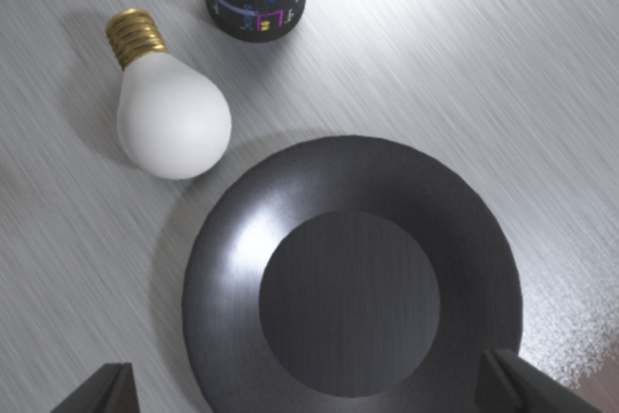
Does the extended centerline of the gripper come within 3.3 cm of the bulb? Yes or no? no
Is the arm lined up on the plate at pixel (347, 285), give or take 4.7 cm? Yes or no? no
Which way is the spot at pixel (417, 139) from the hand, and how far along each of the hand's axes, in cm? Looks like 7.7 cm right, 0.1 cm up and 19.4 cm forward.
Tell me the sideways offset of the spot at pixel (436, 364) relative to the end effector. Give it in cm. 7.8 cm right or so.
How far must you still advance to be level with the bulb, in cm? 13.9 cm forward.
